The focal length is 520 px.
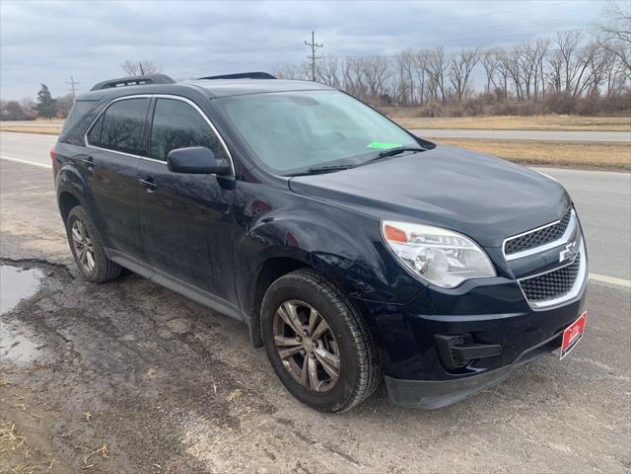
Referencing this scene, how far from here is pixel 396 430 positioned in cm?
281

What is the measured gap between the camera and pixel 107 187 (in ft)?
14.5

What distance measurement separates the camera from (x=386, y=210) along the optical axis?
8.64 feet

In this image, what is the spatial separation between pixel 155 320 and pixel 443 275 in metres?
2.68

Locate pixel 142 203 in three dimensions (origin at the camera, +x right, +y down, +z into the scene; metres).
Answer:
(-1.32, -0.25, 3.99)

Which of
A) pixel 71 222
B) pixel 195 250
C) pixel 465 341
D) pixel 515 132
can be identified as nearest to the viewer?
pixel 465 341

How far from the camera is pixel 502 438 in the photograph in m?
2.69

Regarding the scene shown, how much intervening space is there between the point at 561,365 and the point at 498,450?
100 cm

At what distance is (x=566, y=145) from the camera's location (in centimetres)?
2020

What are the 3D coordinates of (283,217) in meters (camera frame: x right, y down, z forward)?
(-0.18, -0.11, 2.88)

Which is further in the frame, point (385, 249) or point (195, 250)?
point (195, 250)

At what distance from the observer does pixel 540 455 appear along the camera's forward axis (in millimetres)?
2559

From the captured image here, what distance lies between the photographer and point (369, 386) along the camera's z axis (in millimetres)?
2713

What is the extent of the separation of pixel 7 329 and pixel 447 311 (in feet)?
11.9

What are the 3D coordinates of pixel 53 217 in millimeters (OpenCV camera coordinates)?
(-4190, -308, 8383)

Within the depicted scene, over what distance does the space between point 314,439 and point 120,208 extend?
2.59 m

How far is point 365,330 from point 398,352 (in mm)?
200

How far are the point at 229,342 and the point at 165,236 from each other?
2.97 ft

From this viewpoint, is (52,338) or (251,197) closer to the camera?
(251,197)

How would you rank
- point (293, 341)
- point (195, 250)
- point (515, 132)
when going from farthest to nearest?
point (515, 132)
point (195, 250)
point (293, 341)

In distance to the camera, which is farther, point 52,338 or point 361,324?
point 52,338

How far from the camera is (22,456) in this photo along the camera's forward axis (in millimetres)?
2697

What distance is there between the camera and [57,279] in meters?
5.37
